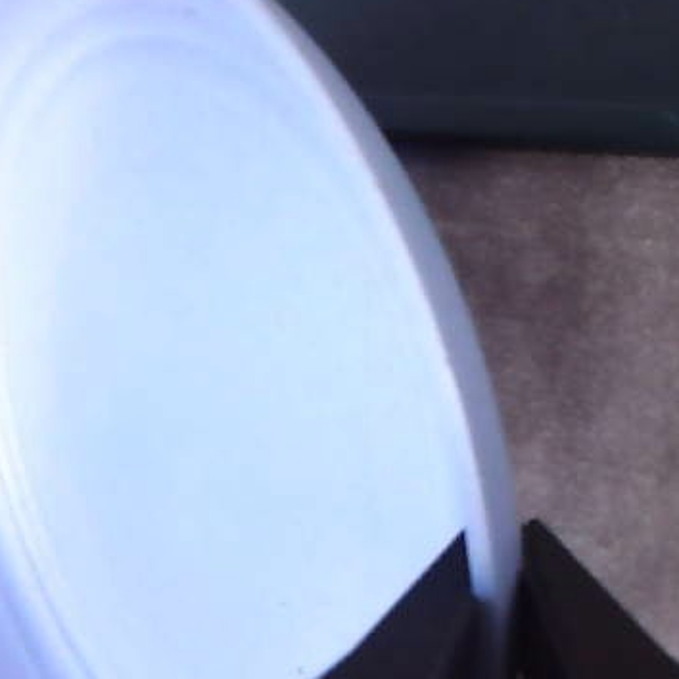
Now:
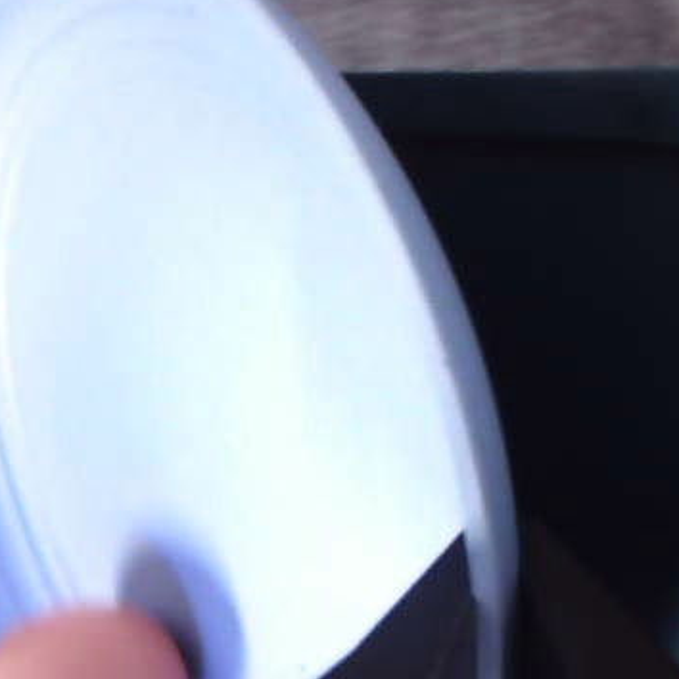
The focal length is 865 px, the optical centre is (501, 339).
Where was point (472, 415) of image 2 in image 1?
moved
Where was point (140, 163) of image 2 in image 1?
out of view
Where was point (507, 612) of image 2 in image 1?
on the gripper
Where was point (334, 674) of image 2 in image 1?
on the gripper
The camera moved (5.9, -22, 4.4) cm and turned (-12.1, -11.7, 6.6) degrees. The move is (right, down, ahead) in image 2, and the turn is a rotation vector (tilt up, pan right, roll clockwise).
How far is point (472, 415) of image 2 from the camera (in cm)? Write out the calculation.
Match in image 1: it moved, so can't triangulate
Estimated depth ≈ 9.3 cm
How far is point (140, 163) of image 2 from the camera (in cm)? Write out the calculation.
Match in image 1: out of view, so can't triangulate
Estimated depth ≈ 15.9 cm
